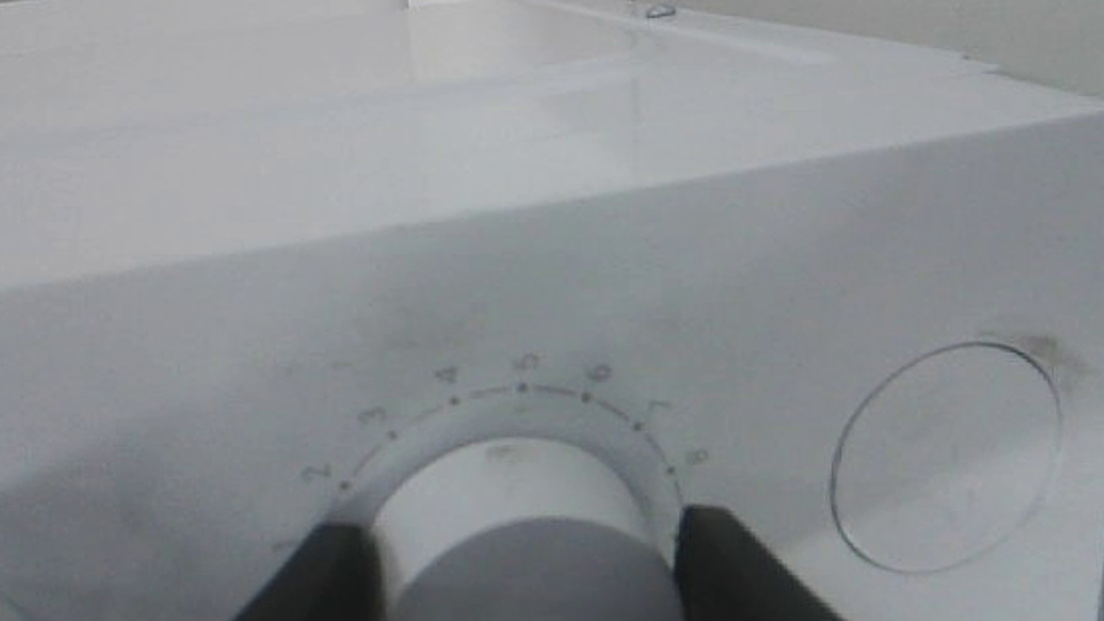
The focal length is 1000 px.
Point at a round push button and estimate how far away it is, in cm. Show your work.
Position in the image: (942, 457)
Edges: (855, 550), (1037, 367)
Apparent span = sqrt((1037 - 855)^2 + (550 - 367)^2) = 258 px
Real span ≈ 3.5 cm
Distance = focal length * real span / apparent span = 1000 * 3.5 / 258 = 13.6 cm
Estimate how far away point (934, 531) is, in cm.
14.1
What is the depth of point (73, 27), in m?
0.767
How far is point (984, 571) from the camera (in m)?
0.146
